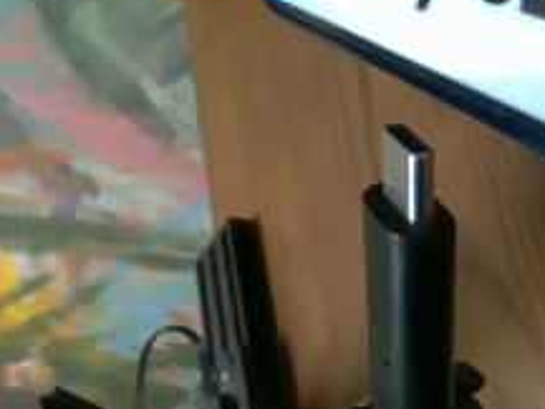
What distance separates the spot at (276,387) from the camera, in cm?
52.6 cm
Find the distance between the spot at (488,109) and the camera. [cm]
6.5 cm
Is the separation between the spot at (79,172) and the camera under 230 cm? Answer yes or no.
yes
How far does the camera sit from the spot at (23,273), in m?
1.249 m
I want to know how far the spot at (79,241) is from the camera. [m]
1.210 m
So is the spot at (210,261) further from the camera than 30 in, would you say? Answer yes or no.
no
